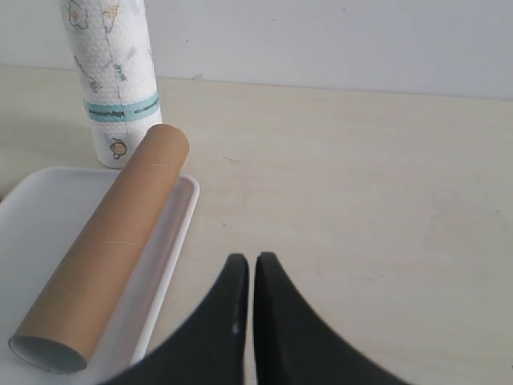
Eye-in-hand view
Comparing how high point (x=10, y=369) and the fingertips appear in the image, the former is lower.
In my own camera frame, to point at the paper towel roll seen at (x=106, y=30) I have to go up.
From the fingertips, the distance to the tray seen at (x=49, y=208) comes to 36 cm.
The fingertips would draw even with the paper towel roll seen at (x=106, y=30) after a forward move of 31 cm.
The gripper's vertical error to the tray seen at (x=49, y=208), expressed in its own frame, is 10 cm down.
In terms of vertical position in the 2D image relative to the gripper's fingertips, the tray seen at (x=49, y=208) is further up.
